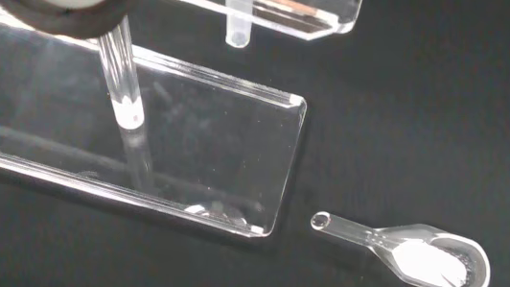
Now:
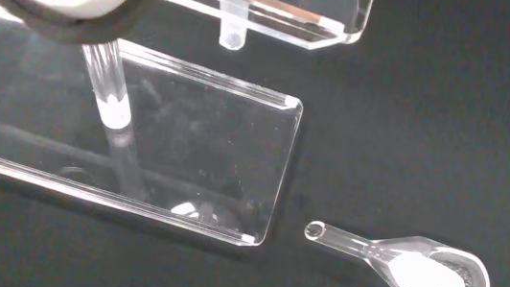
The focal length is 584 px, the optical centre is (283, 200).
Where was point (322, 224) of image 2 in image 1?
[327, 214]
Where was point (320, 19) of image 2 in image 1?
[317, 12]
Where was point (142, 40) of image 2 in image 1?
[152, 46]
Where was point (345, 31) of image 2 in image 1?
[339, 21]
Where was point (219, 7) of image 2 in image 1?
[224, 3]
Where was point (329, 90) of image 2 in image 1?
[331, 89]
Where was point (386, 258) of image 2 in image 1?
[390, 246]
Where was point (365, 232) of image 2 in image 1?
[369, 222]
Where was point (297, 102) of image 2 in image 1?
[301, 100]
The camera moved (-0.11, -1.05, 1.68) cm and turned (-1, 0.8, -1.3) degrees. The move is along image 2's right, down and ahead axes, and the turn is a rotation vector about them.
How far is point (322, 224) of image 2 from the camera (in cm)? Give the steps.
In image 1: (327, 214)
Lens distortion: small
Corrected for the turn = (327, 214) rotated by (1, -0.8, 1.3) degrees = (319, 205)
Parallax in y = 205 - 224 = -19 px
Pixels from centre = 205 - 200 = 5 px
Depth = (focal length * move down - pixels from centre * move ahead) / parallax = (584 * (-1.05) - 5 * 1.68) / (-19) = (-613.2 - 8.4) / (-19) = -621.6 / (-19) = 32.7 cm
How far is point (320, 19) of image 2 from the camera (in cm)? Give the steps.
In image 1: (317, 12)
Lens distortion: small
Corrected for the turn = (317, 12) rotated by (1, -0.8, 1.3) degrees = (313, 2)
Parallax in y = 2 - 19 = -17 px
Pixels from centre = 2 - 200 = -198 px
Depth = (focal length * move down - pixels from centre * move ahead) / parallax = (584 * (-1.05) - (-198) * 1.68) / (-17) = (-613.2 - (-332.64)) / (-17) = -280.56 / (-17) = 16.5 cm
